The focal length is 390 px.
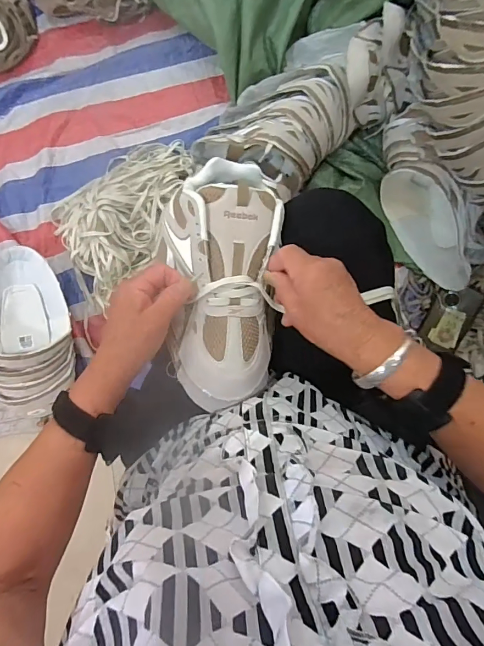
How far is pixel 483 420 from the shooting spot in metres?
0.320

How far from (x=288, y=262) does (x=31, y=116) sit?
2.741 ft

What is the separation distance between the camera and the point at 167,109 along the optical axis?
829mm

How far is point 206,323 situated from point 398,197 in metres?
0.590

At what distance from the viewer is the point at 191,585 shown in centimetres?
21.1

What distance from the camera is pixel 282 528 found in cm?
24.5

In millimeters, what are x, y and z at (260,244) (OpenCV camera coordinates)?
(17, -83, 400)

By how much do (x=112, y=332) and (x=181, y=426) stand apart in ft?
0.419

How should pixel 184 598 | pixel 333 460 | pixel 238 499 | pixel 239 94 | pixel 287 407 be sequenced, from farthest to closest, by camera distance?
1. pixel 239 94
2. pixel 287 407
3. pixel 333 460
4. pixel 238 499
5. pixel 184 598

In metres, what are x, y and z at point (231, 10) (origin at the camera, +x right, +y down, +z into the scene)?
(-0.022, -0.588, 0.693)

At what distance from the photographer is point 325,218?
1.606ft

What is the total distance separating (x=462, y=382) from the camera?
335 mm

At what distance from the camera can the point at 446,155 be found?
1.972 feet

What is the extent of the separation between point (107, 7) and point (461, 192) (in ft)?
2.584

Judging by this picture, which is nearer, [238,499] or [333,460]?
[238,499]

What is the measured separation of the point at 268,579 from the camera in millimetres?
215

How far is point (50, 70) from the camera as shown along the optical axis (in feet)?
2.712

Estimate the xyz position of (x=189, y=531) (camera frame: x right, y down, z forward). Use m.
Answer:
(-0.034, 0.126, 0.253)

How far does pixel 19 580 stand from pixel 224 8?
0.881 metres

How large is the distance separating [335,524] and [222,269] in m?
0.241

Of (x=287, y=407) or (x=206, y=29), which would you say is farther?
(x=206, y=29)

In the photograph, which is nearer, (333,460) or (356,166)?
(333,460)

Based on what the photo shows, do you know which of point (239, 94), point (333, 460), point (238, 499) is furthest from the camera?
point (239, 94)
